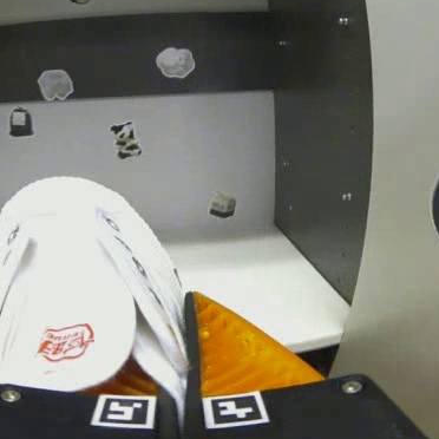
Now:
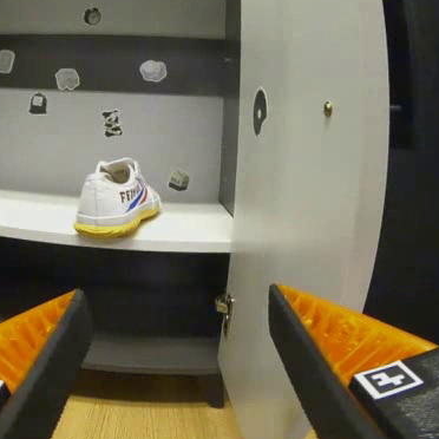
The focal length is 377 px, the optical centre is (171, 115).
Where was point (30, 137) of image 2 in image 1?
[17, 167]
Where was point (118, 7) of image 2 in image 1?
out of view
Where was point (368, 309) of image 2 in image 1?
hidden
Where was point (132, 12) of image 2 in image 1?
out of view
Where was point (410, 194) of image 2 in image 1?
out of view
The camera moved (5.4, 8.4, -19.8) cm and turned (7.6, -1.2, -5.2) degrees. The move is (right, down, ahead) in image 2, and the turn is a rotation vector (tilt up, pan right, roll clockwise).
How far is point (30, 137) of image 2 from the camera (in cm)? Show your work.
In image 1: (17, 167)
Lens distortion: too large to triangulate
Depth ≈ 69.1 cm
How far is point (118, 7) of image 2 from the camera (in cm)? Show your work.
In image 1: out of view, so can't triangulate
Depth ≈ 71.0 cm
